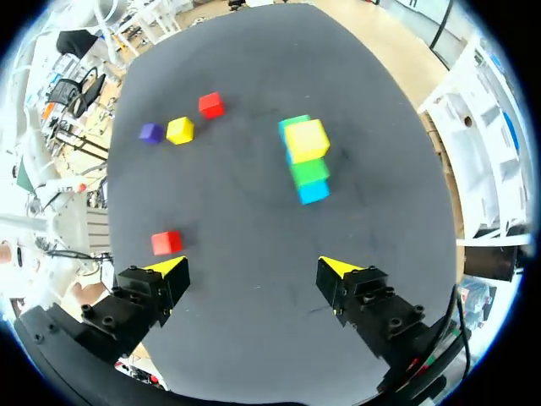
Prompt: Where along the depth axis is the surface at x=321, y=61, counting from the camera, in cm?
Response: roughly 26.4 centimeters

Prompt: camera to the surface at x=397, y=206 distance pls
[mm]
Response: roughly 208 millimeters

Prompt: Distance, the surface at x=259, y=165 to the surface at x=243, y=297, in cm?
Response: roughly 18.7 centimeters

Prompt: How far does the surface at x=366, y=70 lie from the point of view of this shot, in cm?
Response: roughly 24.9 centimeters

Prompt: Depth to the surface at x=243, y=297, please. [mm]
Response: roughly 221 millimeters

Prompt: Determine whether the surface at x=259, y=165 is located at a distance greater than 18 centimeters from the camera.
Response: yes

